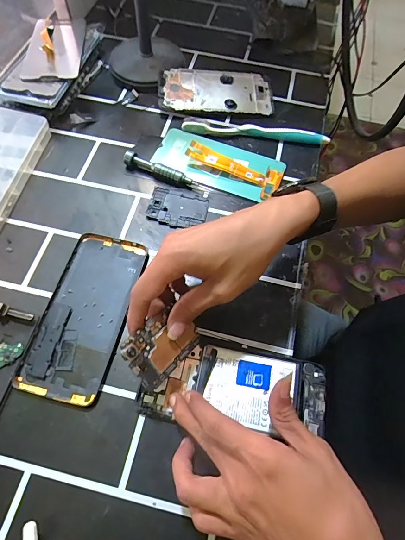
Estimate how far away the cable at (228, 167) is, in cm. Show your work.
Edge pixels: (185, 152), (278, 186)
Real size across the line of sight ≈ 12.0 cm
Apparent size = √((278 - 185)² + (186 - 152)²) = 99 px
Focal length ≈ 340 px
Depth = focal length · real size / apparent size = 340 · 12.0 / 99 = 41.2 cm
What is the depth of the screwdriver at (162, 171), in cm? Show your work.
Edge pixels: (123, 155), (208, 192)
Real size across the line of sight ≈ 11.0 cm
Apparent size = √((208 - 123)² + (192 - 155)²) = 93 px
Depth = focal length · real size / apparent size = 340 · 11.0 / 93 = 40.2 cm
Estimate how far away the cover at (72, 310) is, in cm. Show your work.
Edge pixels: (122, 241), (50, 399)
Real size across the line of sight ≈ 16.8 cm
Apparent size = √((122 - 50)² + (399 - 241)²) = 174 px
Depth = focal length · real size / apparent size = 340 · 16.8 / 174 = 32.8 cm
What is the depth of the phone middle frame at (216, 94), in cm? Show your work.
Edge pixels: (158, 88), (272, 96)
Real size across the line of sight ≈ 15.8 cm
Apparent size = √((272 - 158)² + (96 - 88)²) = 114 px
Depth = focal length · real size / apparent size = 340 · 15.8 / 114 = 47.1 cm
